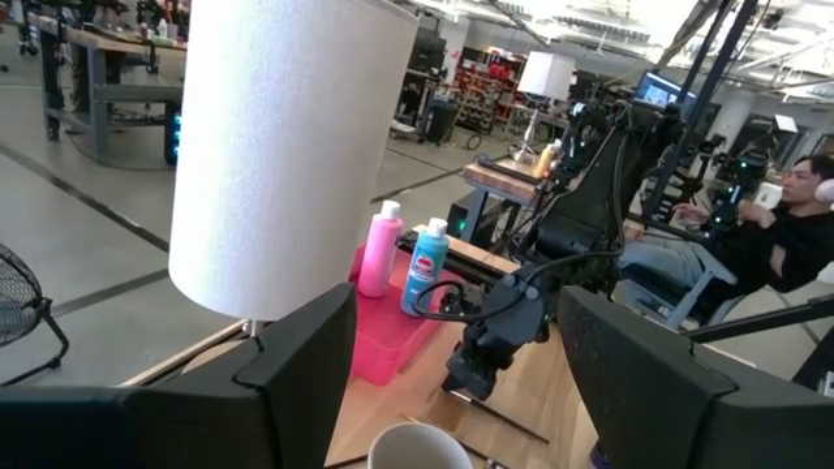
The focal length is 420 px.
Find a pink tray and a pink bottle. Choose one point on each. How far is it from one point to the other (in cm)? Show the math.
Pink tray: at (392, 332), depth ≈ 64.7 cm
Pink bottle: at (386, 223), depth ≈ 67.0 cm
Gap across the image ≈ 16.9 cm
Depth gap = 67.0 - 64.7 = 2.3 cm
Distance = sqrt(gap across the image^2 + depth gap^2) = sqrt(16.9^2 + 2.3^2) = 17.1 cm
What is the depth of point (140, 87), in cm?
312.9
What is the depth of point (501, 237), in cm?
273.8
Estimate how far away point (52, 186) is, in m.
2.643
